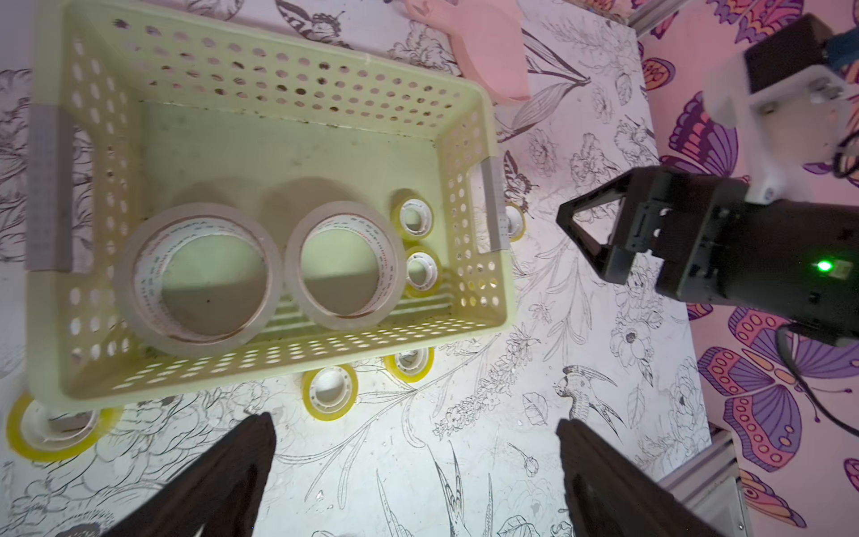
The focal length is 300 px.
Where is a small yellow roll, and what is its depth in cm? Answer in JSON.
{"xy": [329, 385], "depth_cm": 26.8}
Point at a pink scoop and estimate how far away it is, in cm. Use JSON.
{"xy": [481, 25], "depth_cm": 39.3}
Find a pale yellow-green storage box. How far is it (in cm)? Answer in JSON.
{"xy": [216, 110], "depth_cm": 25.9}
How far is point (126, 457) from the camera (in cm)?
21.0
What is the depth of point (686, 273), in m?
0.157
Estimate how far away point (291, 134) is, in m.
0.281
